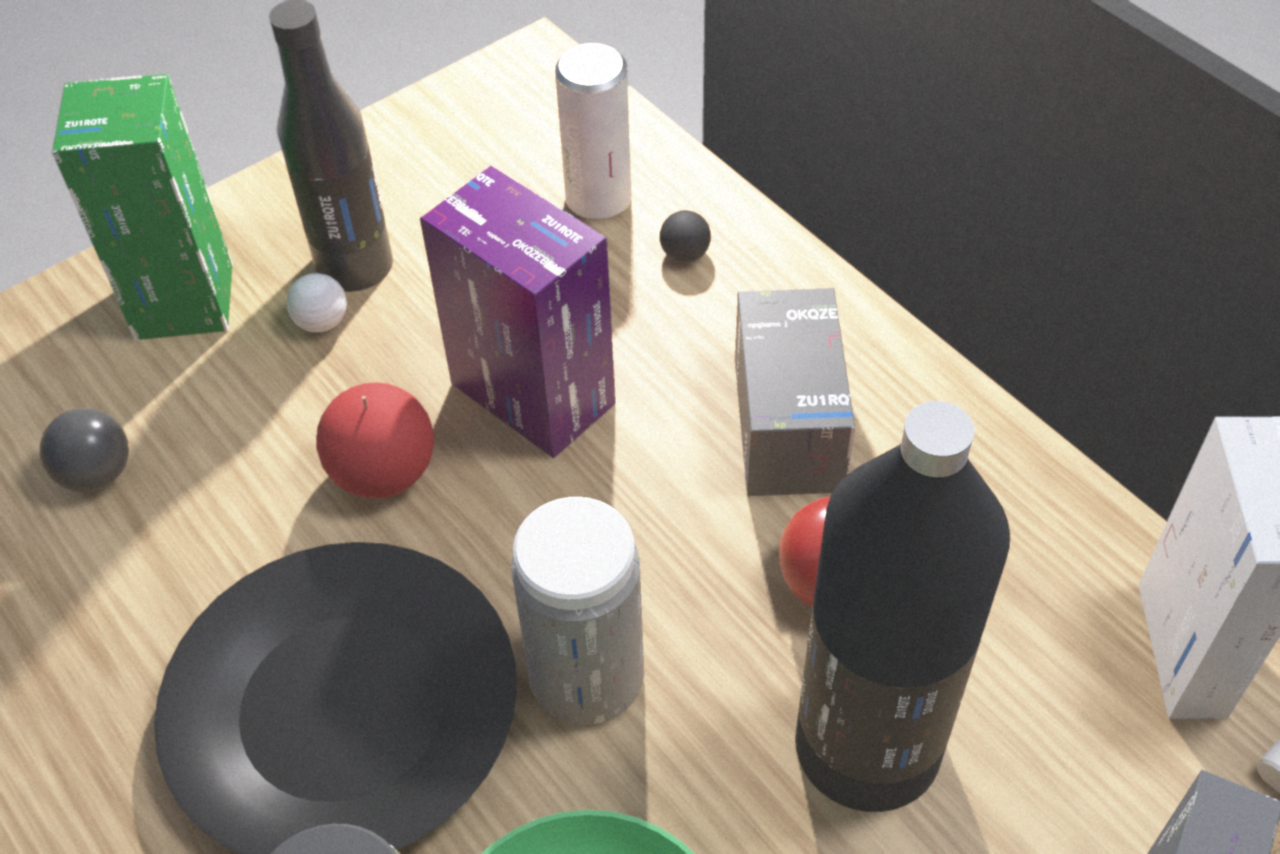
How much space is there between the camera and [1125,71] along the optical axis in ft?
3.549

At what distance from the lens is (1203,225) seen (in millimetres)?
1098

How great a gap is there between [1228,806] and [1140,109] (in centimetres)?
57.9

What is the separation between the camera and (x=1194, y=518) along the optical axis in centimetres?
85.8

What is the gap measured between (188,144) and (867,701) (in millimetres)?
612

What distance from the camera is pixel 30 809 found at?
886 millimetres

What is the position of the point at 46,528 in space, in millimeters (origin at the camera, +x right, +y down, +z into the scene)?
(-398, 68, 1008)

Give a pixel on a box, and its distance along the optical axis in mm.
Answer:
[145,204], 1004 mm

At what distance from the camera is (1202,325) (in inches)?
45.38

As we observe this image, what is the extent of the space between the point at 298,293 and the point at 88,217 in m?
0.150

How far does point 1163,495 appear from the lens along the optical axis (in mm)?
1298

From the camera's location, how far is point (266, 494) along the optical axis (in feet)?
3.349

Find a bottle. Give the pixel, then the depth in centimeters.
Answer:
(328, 157), 102.7 centimeters

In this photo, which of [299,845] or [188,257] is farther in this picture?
[188,257]

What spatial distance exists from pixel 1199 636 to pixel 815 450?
0.847 feet

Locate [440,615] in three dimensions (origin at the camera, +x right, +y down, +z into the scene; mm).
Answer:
(-126, 119, 947)

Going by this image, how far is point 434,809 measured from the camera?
863 mm

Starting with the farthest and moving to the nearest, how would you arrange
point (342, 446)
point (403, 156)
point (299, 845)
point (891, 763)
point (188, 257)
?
point (403, 156), point (188, 257), point (342, 446), point (891, 763), point (299, 845)

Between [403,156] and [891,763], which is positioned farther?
[403,156]
